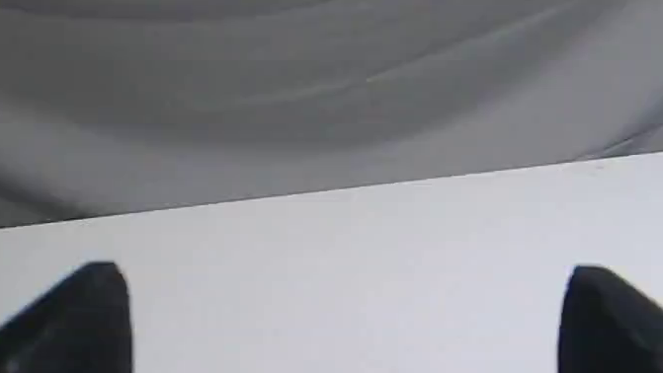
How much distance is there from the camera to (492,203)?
0.63m

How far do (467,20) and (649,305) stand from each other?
86.1 cm

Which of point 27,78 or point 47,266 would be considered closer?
point 47,266

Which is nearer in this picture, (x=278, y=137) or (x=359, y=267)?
(x=359, y=267)

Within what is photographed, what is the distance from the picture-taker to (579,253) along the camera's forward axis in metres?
0.56

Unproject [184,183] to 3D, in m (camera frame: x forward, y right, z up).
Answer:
(1.057, -0.172, 0.004)

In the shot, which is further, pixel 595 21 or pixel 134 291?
pixel 595 21

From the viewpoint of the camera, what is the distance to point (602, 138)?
99.6 centimetres

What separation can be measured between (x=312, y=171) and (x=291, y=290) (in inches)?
18.82

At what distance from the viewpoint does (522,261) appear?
1.838 ft

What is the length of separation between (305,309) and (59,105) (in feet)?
1.83

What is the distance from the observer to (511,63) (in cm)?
96.5

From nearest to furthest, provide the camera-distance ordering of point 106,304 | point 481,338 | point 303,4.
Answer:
1. point 106,304
2. point 481,338
3. point 303,4

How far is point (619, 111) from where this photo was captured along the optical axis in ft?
3.22

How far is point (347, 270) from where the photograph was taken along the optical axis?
0.58 metres

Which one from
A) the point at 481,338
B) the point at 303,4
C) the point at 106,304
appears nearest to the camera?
the point at 106,304

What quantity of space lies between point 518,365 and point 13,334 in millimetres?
406

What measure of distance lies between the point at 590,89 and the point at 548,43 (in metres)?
0.07

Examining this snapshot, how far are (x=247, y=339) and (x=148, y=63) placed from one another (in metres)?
0.51

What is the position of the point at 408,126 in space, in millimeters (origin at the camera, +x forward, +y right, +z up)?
(1007, 87, 67)

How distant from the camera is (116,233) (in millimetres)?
683

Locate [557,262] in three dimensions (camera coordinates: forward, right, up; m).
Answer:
(0.551, 0.138, -0.046)

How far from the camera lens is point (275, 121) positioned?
1.01m
